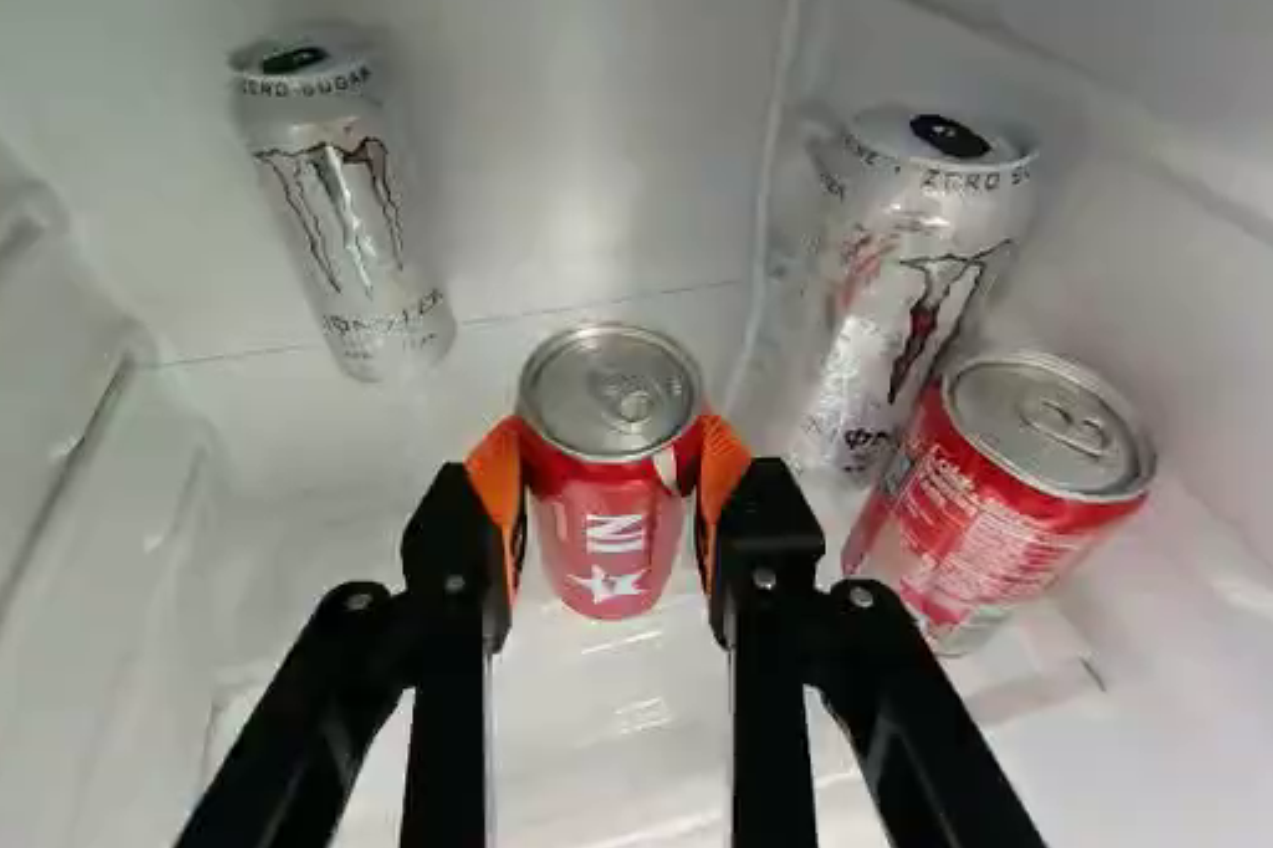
the spot where the red can seen at column 1025, row 458 is: what camera-relative move (left/right, up/down, forward/back) gets the fridge seen at column 88, row 463 there? Measure in centimetres. Roughly is fine. Positive means right and up and forward.
(36, 3, -12)
Given that the red can seen at column 1025, row 458 won't move, must the silver can seen at column 319, row 140 go left or right to reach it?
right
Toward the silver can seen at column 319, row 140 in the image: is the red can seen at column 1025, row 458 moved up or down?
up
Is the silver can seen at column 319, row 140 narrow enough for gripper fingers that max out at 12cm?
yes
